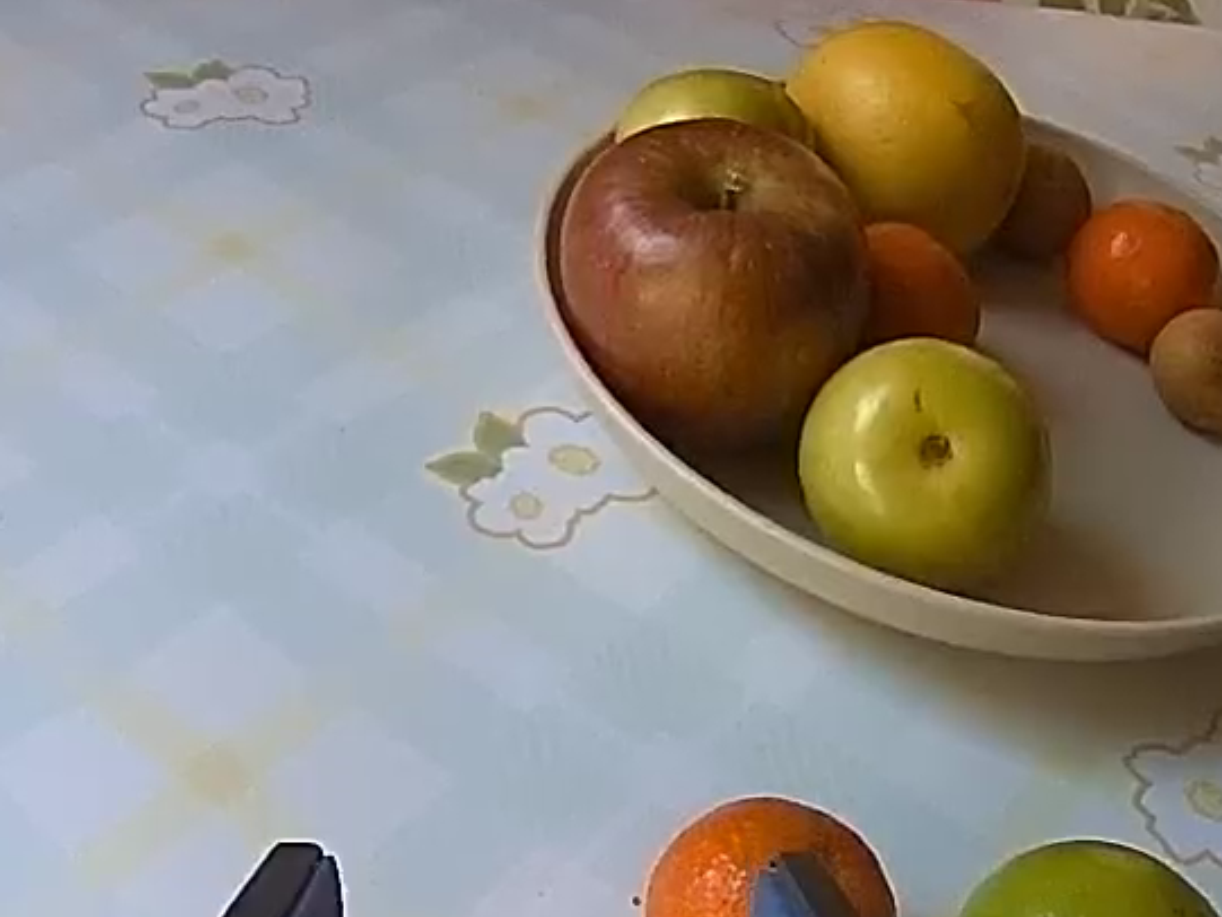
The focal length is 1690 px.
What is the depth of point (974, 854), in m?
0.261
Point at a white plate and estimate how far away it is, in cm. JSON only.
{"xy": [1177, 543], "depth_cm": 32.0}
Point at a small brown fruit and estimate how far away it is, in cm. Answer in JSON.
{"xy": [1216, 380], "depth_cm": 33.9}
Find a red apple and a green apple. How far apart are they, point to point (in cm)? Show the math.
Red apple: at (712, 269), depth ≈ 28.7 cm
Green apple: at (927, 441), depth ≈ 27.6 cm
Difference in the image plane ≈ 4.6 cm
Depth difference = 28.7 − 27.6 = 1.1 cm
Distance = √(difference in the image plane² + depth difference²) = √(4.6² + 1.1²) = 4.7 cm
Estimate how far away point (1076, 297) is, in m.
0.367
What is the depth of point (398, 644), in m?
0.280
